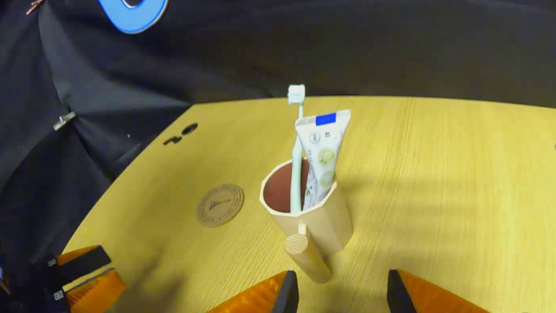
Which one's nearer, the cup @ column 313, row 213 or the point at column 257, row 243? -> cup @ column 313, row 213
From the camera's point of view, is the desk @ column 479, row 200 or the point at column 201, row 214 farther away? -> point at column 201, row 214
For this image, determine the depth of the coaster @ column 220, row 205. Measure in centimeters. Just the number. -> 39.9
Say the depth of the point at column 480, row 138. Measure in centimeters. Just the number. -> 28.7
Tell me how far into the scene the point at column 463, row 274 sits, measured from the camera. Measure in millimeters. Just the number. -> 171
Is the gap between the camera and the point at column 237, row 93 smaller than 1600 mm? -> yep
